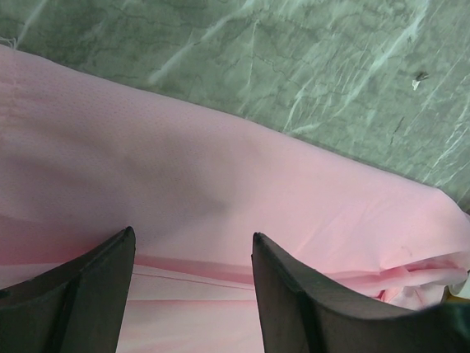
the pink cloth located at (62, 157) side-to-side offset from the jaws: Left 2.0 inches.
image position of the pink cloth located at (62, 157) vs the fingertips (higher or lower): Higher.
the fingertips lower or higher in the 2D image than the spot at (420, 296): Higher.
